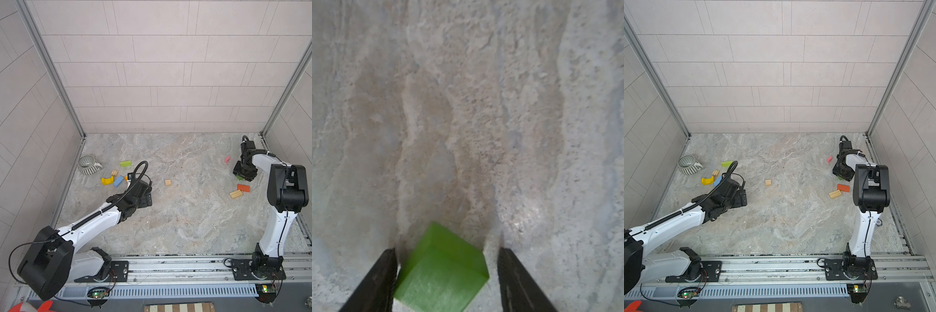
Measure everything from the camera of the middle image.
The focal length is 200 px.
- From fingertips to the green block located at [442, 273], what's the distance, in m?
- 0.011m
